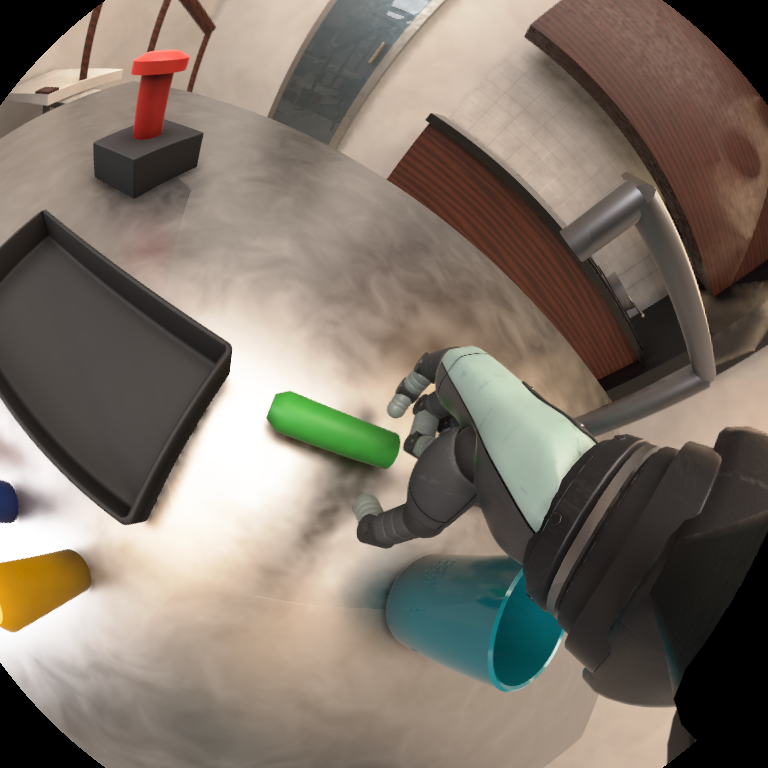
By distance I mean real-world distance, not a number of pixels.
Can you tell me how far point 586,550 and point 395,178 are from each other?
1.618m

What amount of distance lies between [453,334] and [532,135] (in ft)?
6.395

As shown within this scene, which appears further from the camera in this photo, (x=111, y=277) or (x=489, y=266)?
(x=489, y=266)

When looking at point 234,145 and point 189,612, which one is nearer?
point 189,612

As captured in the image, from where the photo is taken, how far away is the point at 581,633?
33mm

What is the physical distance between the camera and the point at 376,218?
1.159 feet

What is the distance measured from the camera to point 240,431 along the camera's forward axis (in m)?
0.168

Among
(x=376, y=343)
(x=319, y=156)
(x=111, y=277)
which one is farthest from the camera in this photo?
(x=319, y=156)

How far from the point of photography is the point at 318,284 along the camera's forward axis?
251 mm

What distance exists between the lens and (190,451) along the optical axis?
0.478ft

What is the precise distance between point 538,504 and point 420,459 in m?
0.053

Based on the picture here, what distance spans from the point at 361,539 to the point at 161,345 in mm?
178

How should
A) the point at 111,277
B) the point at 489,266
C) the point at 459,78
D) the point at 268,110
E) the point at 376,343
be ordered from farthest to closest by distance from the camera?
the point at 268,110 > the point at 459,78 > the point at 489,266 > the point at 376,343 > the point at 111,277

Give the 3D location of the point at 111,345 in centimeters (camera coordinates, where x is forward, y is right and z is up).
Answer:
(13.1, -18.6, 2.6)

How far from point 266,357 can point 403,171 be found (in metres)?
1.463

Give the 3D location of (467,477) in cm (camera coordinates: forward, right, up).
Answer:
(9.4, 2.9, -3.3)

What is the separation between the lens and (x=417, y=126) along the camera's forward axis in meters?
1.360

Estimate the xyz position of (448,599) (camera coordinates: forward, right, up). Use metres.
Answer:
(0.127, 0.036, -0.122)

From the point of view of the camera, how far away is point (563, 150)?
1.151 metres

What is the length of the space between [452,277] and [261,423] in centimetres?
33.1

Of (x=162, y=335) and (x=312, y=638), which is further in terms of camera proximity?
(x=162, y=335)

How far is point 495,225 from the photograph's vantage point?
1.273 meters

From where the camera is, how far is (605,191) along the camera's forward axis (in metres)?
1.227
